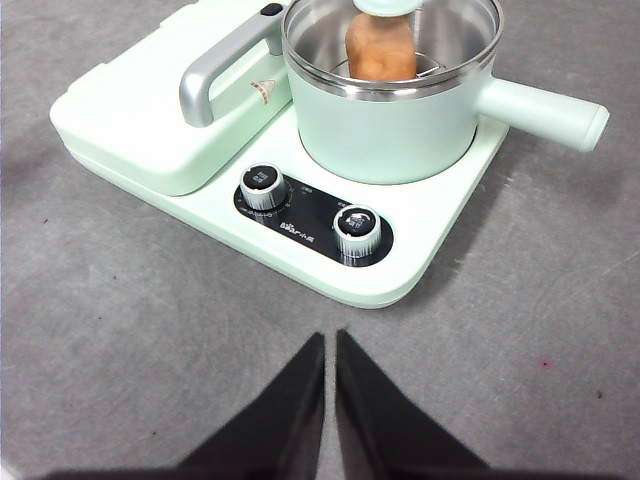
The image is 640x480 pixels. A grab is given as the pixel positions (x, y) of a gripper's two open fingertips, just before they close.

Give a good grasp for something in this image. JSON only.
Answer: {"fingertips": [[321, 236], [395, 234]]}

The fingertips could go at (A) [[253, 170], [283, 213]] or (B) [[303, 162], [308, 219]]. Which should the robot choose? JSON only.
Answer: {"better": "A", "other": "misses"}

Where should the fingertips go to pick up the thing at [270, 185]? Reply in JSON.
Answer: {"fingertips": [[237, 165], [302, 216]]}

